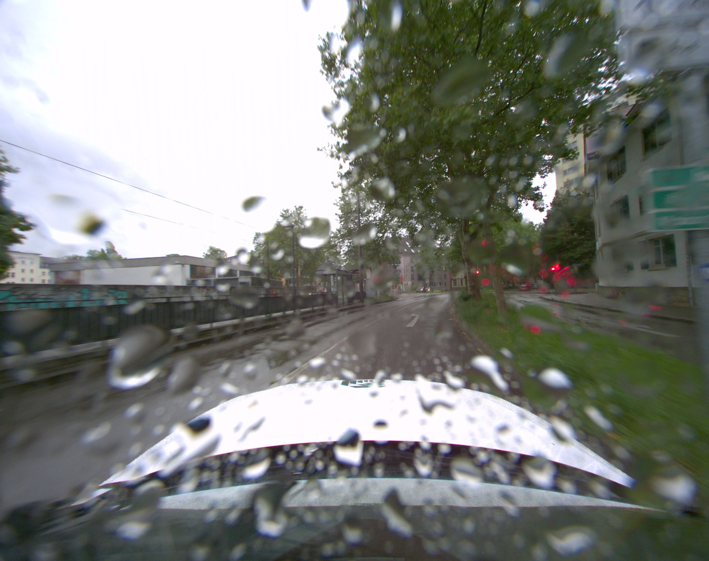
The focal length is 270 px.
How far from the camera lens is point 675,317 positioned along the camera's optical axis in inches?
365

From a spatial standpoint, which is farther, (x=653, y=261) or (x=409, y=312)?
(x=653, y=261)

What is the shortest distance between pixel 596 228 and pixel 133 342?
27.8 feet

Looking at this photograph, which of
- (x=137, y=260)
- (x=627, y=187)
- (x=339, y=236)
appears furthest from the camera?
(x=339, y=236)

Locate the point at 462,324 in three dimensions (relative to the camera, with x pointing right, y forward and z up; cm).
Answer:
(324, 835, -140)

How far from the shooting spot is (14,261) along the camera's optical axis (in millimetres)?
14587

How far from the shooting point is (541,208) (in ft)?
46.7

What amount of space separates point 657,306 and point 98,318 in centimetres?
2000

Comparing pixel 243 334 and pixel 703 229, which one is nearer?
pixel 243 334

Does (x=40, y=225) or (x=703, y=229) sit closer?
(x=703, y=229)

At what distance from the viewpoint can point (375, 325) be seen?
9.15m

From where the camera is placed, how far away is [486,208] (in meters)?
8.56

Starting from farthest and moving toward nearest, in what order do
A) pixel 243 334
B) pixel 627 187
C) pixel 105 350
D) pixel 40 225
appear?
pixel 40 225 → pixel 243 334 → pixel 105 350 → pixel 627 187

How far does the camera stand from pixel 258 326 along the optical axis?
31.8ft

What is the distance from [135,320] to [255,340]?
4.44 metres

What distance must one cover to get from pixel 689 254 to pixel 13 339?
2179cm

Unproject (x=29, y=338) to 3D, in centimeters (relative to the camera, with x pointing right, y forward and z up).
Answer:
(-565, 453, -100)

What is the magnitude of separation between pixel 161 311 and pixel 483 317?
868 cm

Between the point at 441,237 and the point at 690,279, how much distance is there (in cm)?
2555

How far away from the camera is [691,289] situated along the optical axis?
1166cm

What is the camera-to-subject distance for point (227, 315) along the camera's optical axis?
901 centimetres

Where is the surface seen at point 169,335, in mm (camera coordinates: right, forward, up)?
(-4860, 6797, -1424)

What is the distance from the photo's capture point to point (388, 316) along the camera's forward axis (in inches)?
473
